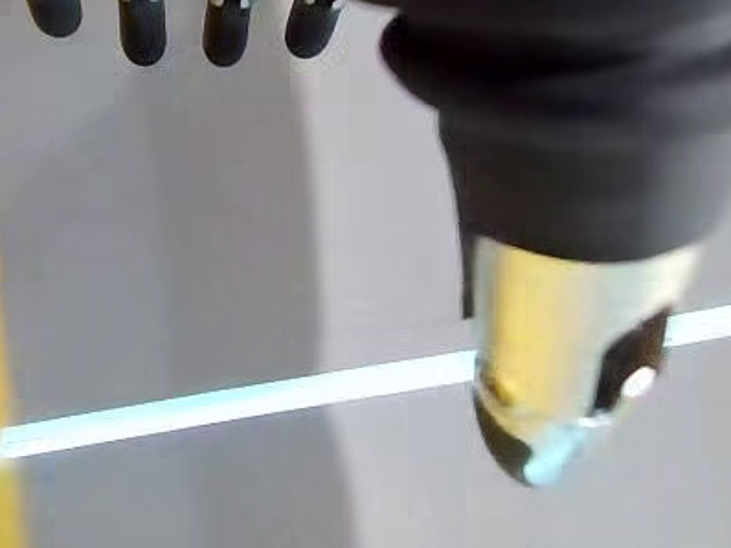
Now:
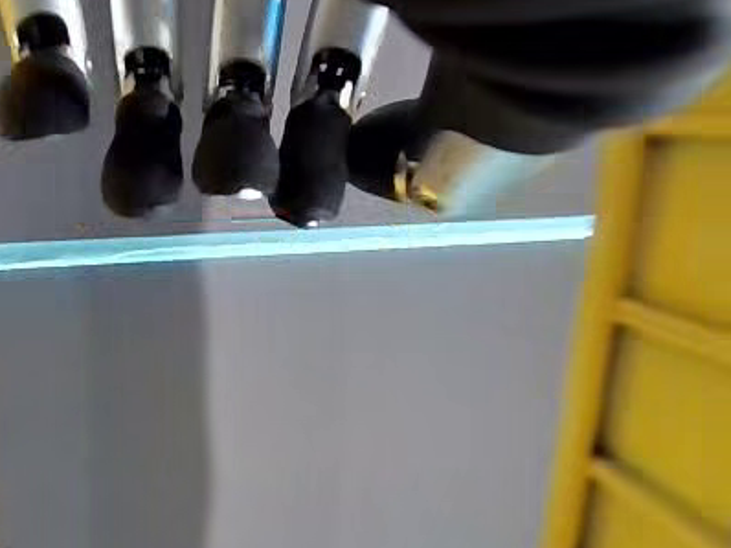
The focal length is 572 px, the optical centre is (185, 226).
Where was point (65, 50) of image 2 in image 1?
moved
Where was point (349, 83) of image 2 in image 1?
moved
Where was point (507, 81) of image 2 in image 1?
on the gripper
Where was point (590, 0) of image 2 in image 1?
on the gripper
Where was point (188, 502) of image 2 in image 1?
out of view
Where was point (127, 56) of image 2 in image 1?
moved
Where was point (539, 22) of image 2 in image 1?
on the gripper
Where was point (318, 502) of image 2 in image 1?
out of view
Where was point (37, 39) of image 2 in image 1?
moved
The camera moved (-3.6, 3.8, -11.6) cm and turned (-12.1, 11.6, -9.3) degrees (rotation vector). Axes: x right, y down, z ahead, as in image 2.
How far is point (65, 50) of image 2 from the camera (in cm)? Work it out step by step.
Same point in image 1: it moved, so can't triangulate
Depth ≈ 13.4 cm
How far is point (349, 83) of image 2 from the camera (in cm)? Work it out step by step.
Same point in image 1: it moved, so can't triangulate
Depth ≈ 11.4 cm
